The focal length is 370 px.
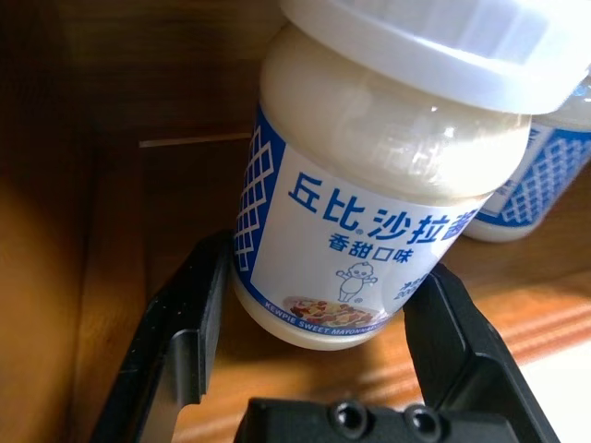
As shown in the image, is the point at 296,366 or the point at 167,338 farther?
the point at 296,366

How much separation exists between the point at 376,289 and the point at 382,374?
0.178 ft

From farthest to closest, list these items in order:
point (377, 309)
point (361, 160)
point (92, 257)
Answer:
point (92, 257)
point (377, 309)
point (361, 160)

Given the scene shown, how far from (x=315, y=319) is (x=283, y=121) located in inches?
1.97

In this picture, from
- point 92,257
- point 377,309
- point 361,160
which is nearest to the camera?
point 361,160

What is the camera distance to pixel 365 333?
97 millimetres

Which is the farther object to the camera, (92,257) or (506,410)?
(92,257)

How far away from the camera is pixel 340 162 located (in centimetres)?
6.2

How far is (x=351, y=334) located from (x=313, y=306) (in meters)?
0.02

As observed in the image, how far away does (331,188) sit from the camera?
0.214 feet

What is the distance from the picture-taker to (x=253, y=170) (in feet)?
0.26

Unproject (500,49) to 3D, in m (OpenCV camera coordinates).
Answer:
(0.029, -0.025, 0.051)

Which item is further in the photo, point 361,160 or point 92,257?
point 92,257

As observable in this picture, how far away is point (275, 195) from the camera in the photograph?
0.242 feet

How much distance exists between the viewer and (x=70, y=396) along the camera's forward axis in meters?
0.11

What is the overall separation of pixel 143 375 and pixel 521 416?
69 millimetres

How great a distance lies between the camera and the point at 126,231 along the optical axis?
0.514 ft

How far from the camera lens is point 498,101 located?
55 millimetres

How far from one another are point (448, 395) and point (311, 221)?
50mm

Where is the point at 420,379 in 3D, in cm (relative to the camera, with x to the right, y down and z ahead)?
(3.2, 4.1, 9.3)

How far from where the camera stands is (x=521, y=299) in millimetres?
156

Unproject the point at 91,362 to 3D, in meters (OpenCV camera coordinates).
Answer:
(-0.067, 0.046, 0.118)

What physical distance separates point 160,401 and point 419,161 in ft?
0.20
